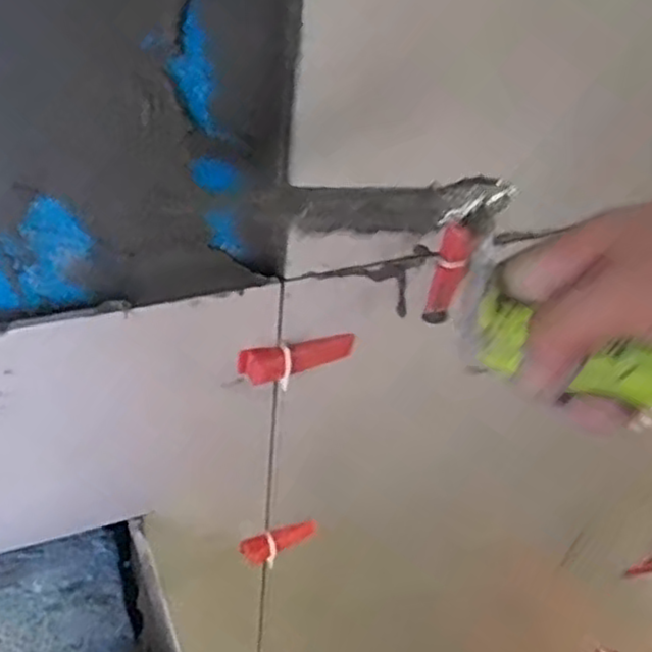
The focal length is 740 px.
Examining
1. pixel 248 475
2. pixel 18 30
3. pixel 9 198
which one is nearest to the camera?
pixel 18 30

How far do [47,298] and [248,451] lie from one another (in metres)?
0.201

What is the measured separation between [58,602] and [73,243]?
256 mm

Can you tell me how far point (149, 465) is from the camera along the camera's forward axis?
541mm

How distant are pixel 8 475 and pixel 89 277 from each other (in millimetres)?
157

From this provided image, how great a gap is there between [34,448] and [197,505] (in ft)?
0.484

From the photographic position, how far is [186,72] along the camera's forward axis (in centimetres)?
39.8

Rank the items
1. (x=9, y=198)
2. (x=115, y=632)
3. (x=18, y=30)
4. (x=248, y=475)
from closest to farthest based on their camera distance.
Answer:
(x=18, y=30) → (x=9, y=198) → (x=115, y=632) → (x=248, y=475)

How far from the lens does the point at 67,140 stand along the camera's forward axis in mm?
393

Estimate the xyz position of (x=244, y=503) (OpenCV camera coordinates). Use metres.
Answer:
(-0.067, 0.146, 0.603)

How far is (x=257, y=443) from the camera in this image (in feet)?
1.846

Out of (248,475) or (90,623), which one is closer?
(90,623)

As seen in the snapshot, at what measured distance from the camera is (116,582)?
52.1 cm

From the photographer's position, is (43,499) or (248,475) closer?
(43,499)

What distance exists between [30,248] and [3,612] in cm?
25.9

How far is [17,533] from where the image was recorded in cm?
52.0

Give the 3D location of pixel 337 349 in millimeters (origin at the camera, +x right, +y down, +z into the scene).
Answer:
(8, 17, 525)

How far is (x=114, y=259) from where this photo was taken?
441 mm

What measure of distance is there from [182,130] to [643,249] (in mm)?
253

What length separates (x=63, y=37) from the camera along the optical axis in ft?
1.193

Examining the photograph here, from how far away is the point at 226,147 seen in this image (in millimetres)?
432

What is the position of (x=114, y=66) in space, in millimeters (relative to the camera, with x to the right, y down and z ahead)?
(-108, -132, 380)

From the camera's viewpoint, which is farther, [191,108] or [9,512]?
[9,512]
